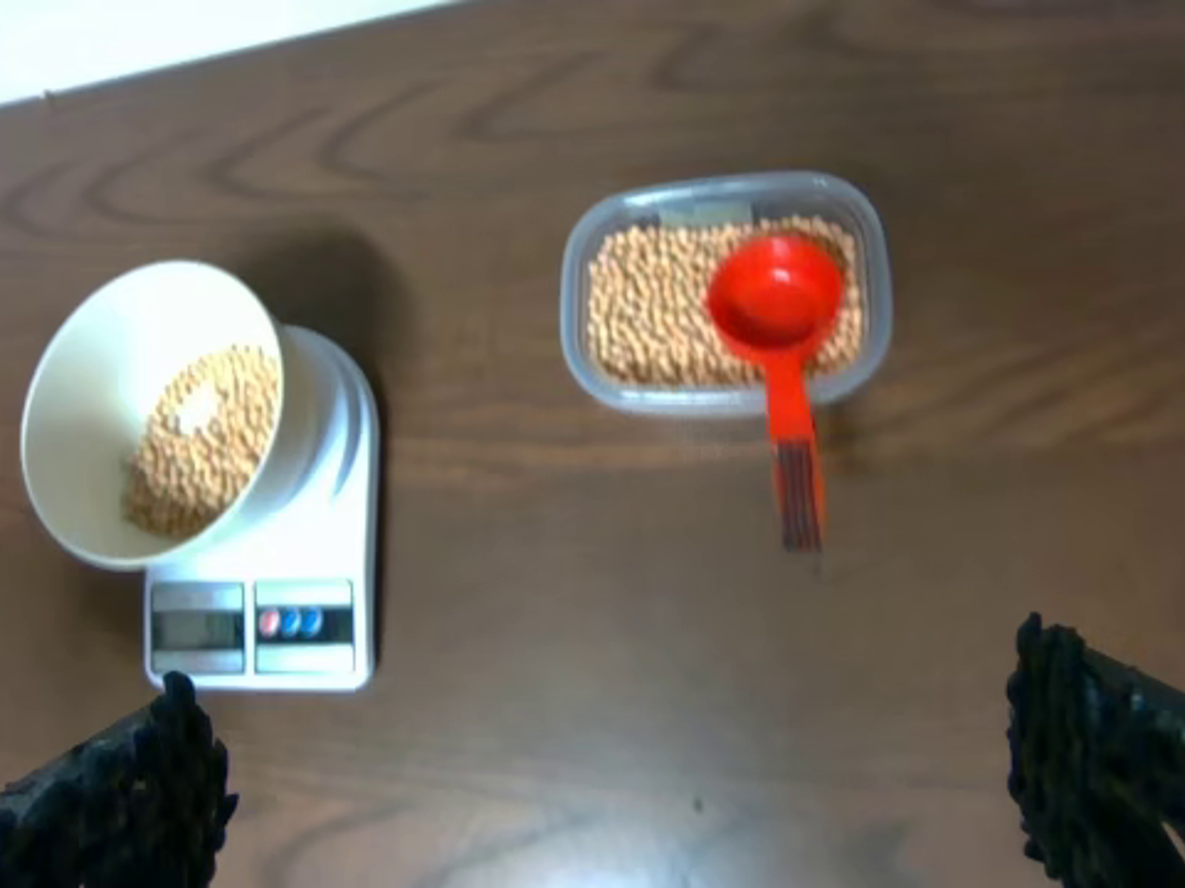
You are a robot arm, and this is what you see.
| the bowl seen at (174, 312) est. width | 7 inches. |
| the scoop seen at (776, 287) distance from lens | 16 inches. |
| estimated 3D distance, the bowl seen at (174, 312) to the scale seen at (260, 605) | 7 inches. |
